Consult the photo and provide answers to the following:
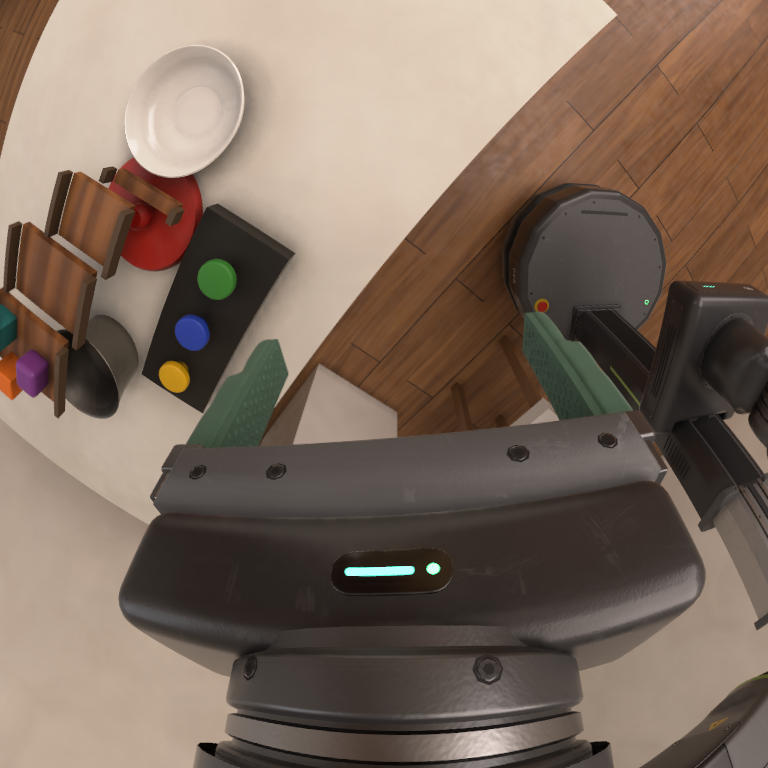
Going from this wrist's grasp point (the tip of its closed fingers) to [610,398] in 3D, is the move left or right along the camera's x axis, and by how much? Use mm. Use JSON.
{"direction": "right", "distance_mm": 60}

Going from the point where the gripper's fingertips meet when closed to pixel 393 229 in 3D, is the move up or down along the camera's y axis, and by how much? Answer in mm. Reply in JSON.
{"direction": "up", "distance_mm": 190}

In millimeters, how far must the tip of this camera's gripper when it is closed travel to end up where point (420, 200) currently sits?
360

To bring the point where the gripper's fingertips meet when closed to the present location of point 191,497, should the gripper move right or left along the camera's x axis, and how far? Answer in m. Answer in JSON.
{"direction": "left", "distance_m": 0.050}

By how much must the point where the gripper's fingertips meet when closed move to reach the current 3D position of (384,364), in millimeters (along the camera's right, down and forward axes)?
(-6, -59, 1291)

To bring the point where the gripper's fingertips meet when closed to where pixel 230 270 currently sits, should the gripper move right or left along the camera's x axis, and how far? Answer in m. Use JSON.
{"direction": "left", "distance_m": 0.208}

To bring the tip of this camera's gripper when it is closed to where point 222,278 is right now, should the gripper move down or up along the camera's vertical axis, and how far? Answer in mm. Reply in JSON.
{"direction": "up", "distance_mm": 120}

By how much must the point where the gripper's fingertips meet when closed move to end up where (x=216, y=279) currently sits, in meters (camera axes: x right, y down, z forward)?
(-0.229, -0.120, 0.274)

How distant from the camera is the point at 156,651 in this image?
919 millimetres

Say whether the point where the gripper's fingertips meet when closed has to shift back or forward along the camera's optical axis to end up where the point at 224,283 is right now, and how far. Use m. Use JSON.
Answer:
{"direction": "forward", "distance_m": 0.278}

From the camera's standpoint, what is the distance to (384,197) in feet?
1.445

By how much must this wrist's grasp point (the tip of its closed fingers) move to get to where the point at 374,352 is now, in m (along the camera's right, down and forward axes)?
(-0.045, -0.104, 1.261)

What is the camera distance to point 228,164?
410 millimetres

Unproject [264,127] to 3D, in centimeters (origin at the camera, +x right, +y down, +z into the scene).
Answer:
(-15.7, -33.8, 38.3)

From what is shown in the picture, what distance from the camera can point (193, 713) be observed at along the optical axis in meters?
0.821

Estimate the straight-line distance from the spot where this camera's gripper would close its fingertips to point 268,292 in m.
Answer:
0.380

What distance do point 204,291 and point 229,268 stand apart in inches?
2.00

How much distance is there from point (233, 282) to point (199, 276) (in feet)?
0.166

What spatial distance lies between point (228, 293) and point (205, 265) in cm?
5.0

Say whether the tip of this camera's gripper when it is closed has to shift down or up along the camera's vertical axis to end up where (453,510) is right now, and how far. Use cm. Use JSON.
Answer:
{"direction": "down", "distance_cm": 4.1}
